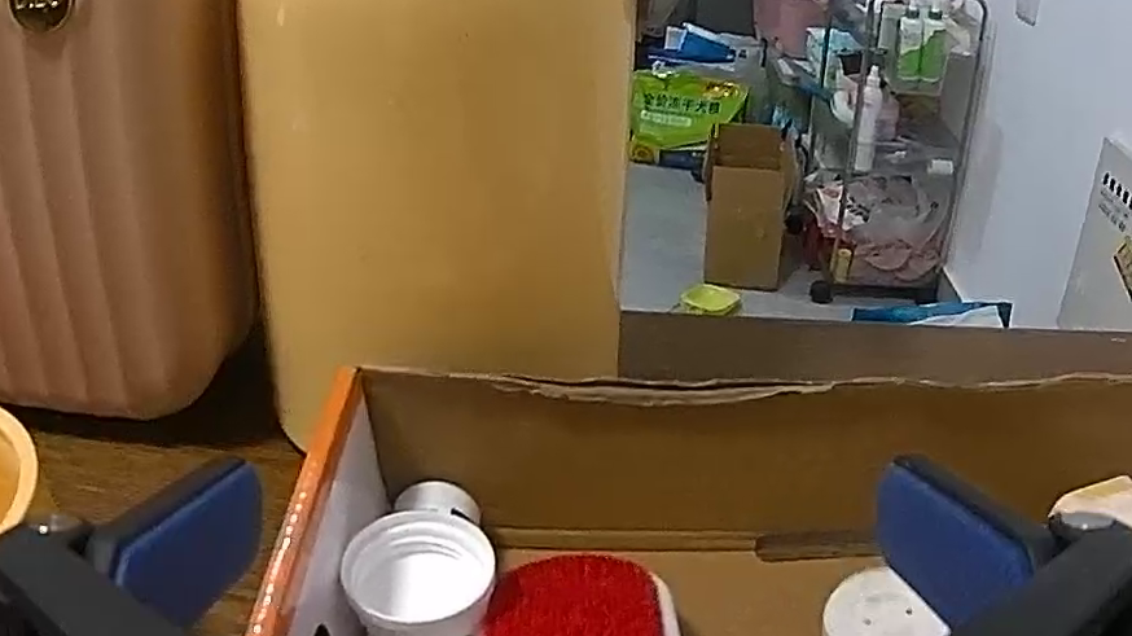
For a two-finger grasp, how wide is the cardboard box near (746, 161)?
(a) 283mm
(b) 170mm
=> (b)
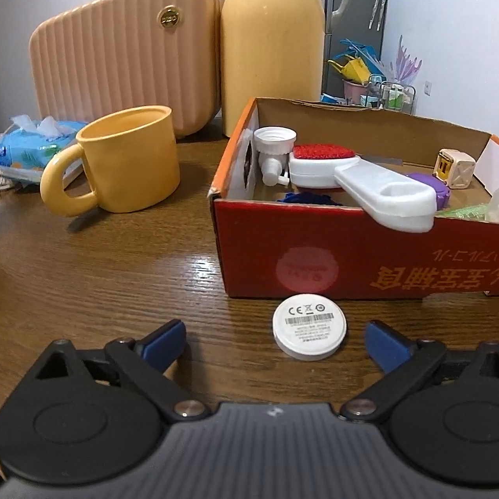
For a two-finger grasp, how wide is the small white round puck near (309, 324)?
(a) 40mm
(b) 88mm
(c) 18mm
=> (a)
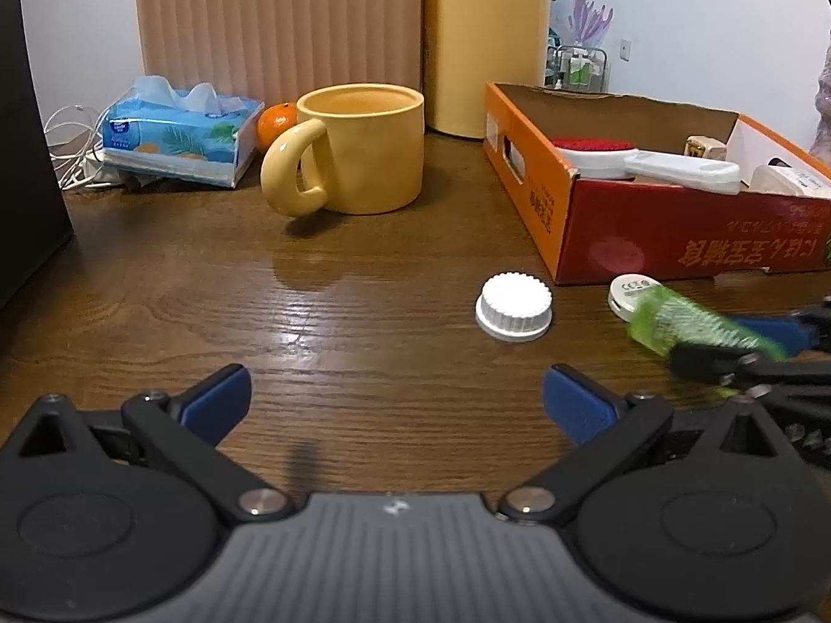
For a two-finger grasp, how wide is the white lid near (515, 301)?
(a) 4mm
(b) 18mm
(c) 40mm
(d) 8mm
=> (c)
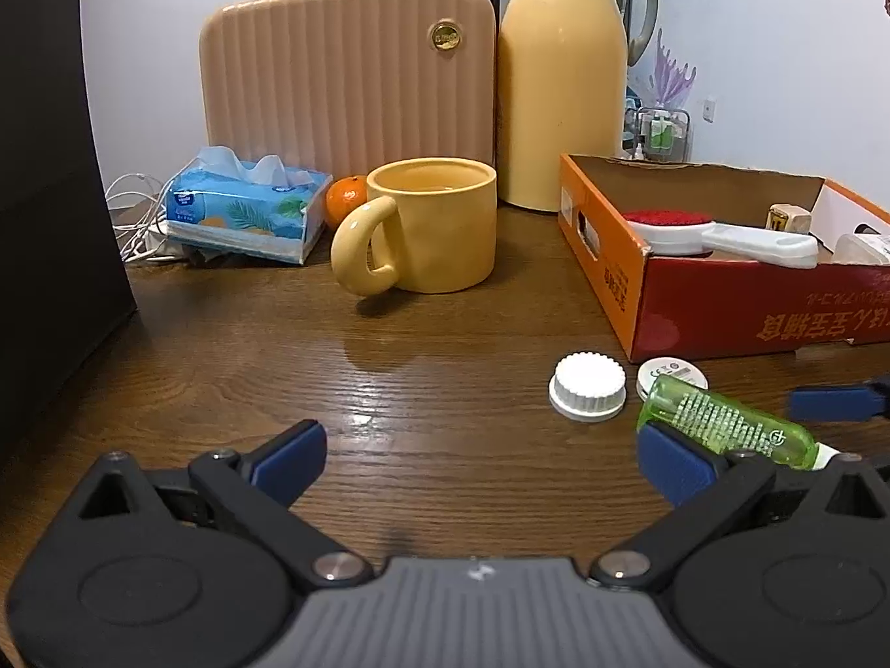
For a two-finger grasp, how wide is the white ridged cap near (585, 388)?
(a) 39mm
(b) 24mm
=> (a)
